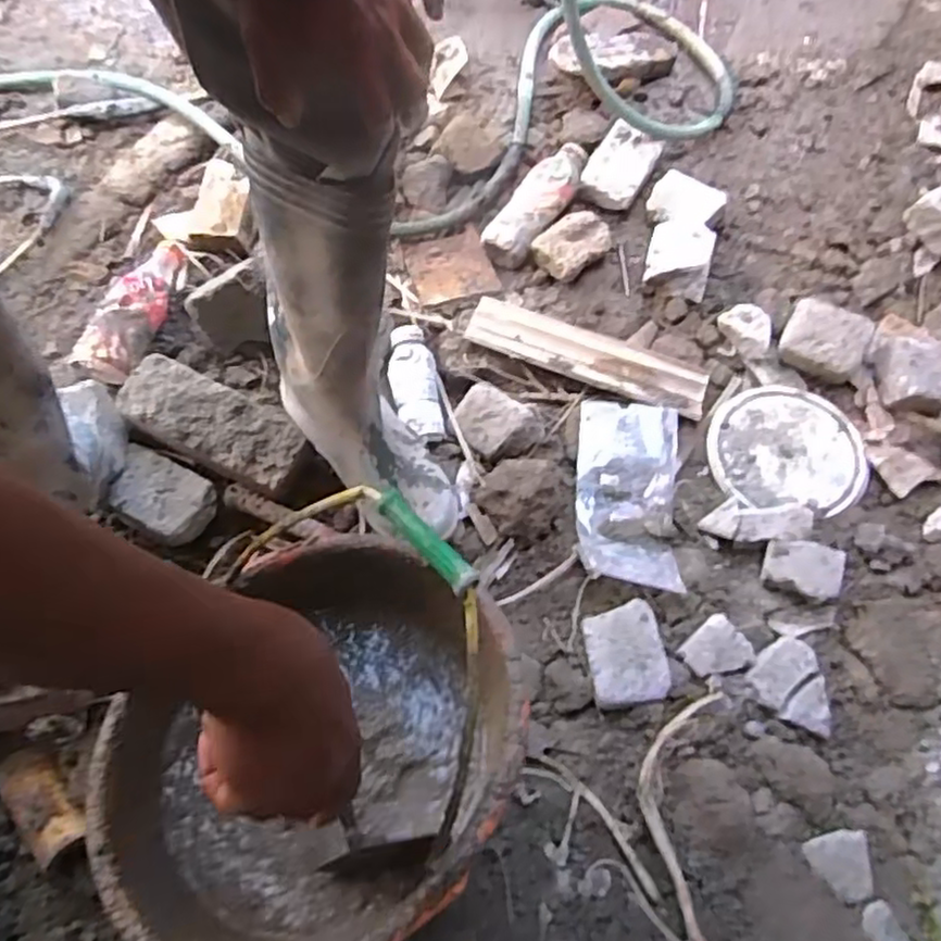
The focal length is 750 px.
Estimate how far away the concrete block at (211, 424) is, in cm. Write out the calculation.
Edges: (122, 385), (302, 462)
True size ≈ 20.9 cm
Size in the image = sqrt((302 - 122)^2 + (462 - 385)^2) = 196 px
Distance from the camera = focal length * true size / size in the image = 750 * 20.9 / 196 = 80.0 cm
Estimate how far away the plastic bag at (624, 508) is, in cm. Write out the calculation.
Edges: (635, 403), (643, 586)
True size ≈ 19.9 cm
Size in the image = sqrt((643 - 635)^2 + (586 - 403)^2) = 183 px
Distance from the camera = focal length * true size / size in the image = 750 * 19.9 / 183 = 81.6 cm
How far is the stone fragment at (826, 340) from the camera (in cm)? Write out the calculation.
Edges: (784, 327), (864, 359)
True size ≈ 10.3 cm
Size in the image = sqrt((864 - 784)^2 + (359 - 327)^2) = 86 px
Distance from the camera = focal length * true size / size in the image = 750 * 10.3 / 86 = 89.8 cm
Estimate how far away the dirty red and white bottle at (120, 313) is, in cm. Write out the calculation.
Edges: (175, 242), (92, 376)
True size ≈ 18.5 cm
Size in the image = sqrt((175 - 92)^2 + (376 - 242)^2) = 158 px
Distance from the camera = focal length * true size / size in the image = 750 * 18.5 / 158 = 87.8 cm
